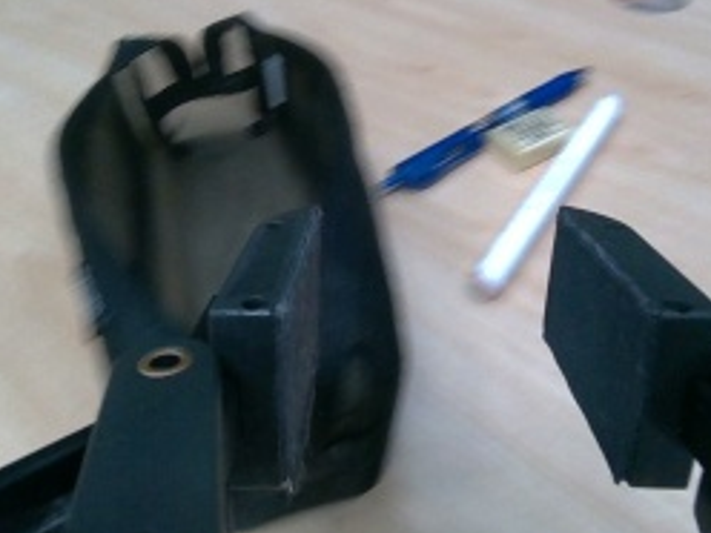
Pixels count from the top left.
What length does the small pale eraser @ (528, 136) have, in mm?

36 mm

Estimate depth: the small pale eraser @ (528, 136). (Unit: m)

0.293 m

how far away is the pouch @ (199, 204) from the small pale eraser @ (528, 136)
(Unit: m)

0.155 m

